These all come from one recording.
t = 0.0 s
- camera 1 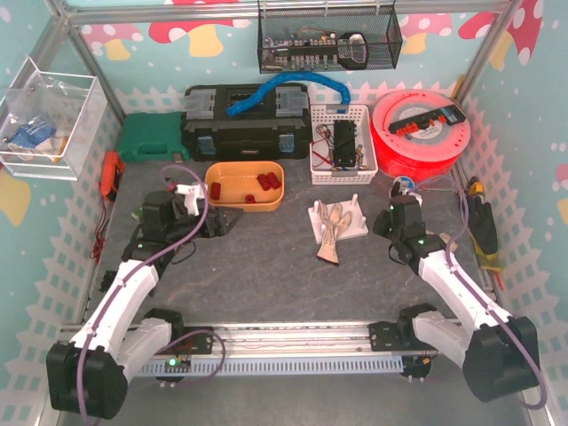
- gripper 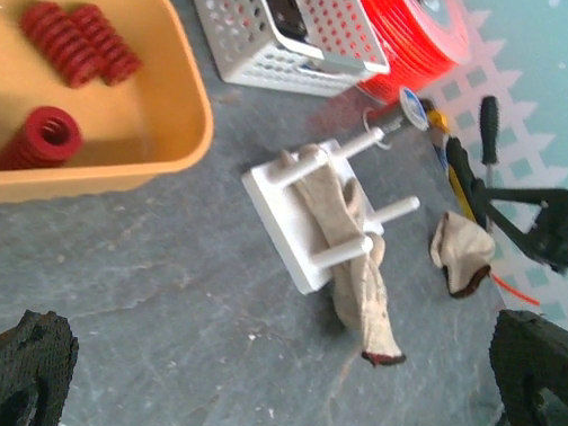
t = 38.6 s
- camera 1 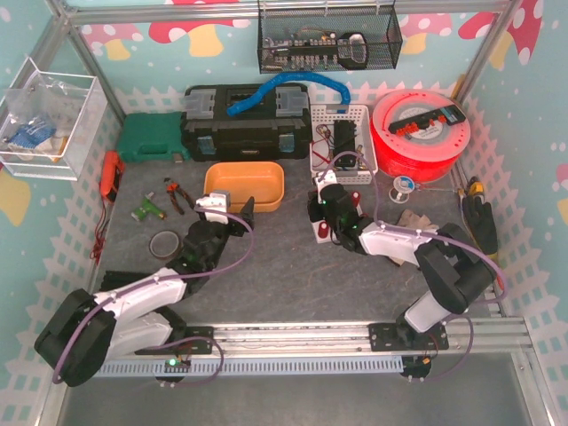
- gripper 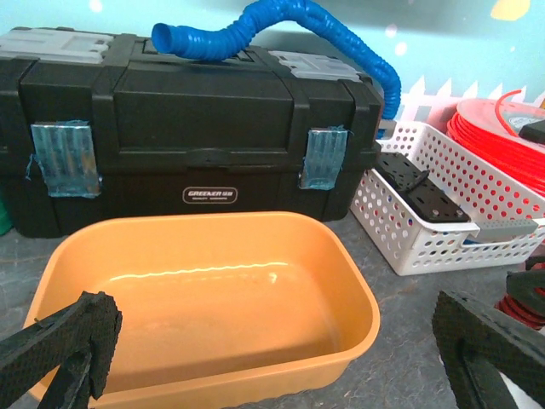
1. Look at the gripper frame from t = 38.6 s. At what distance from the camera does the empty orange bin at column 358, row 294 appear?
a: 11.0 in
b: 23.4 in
a
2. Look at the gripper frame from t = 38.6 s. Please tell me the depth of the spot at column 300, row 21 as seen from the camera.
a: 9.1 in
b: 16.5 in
b
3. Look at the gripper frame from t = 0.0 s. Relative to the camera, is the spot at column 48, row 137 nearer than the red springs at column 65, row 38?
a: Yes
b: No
a
